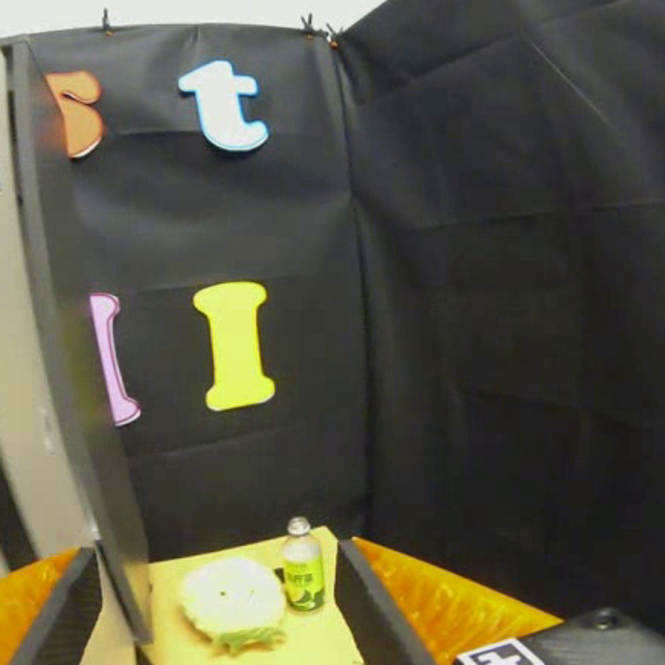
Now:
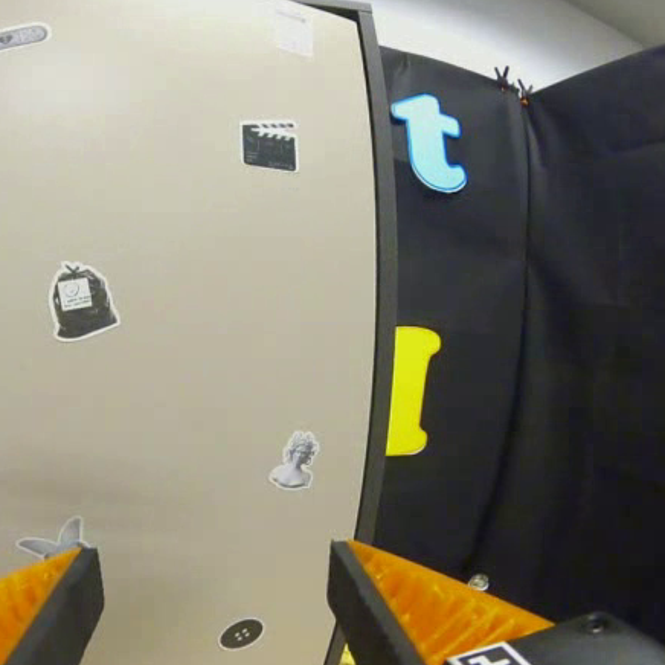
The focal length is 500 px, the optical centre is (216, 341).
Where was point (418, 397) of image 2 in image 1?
[253, 347]
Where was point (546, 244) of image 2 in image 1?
[368, 179]
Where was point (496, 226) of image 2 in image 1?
[313, 170]
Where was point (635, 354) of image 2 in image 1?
[471, 274]
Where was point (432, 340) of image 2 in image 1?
[256, 292]
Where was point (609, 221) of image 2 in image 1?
[423, 145]
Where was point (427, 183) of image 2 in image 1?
[223, 146]
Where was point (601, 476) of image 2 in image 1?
[467, 400]
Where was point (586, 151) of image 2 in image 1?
[393, 80]
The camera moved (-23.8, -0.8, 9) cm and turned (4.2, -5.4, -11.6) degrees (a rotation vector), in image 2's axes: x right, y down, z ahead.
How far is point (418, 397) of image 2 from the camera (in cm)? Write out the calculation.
Match in image 1: (253, 347)
Lens distortion: too large to triangulate
Estimated depth ≈ 94.3 cm
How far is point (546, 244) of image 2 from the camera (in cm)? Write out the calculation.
Match in image 1: (368, 179)
Lens distortion: too large to triangulate
Estimated depth ≈ 94.3 cm
